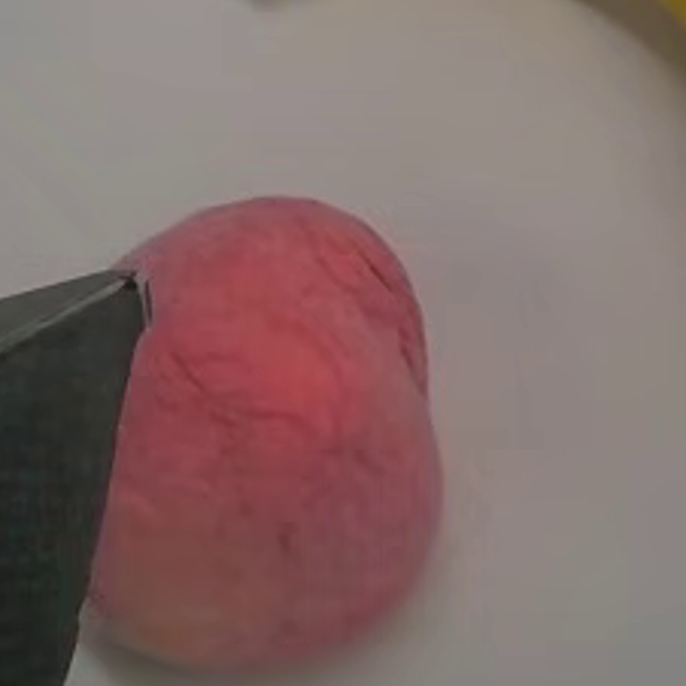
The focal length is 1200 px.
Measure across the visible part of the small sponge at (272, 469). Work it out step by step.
True size ≈ 6.5 cm
Edge pixels: (253, 669), (299, 200)
Size in the image = √((299 - 253)² + (669 - 200)²) = 471 px
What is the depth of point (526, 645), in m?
0.19
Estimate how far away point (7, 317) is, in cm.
8.2
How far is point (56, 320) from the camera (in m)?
0.08
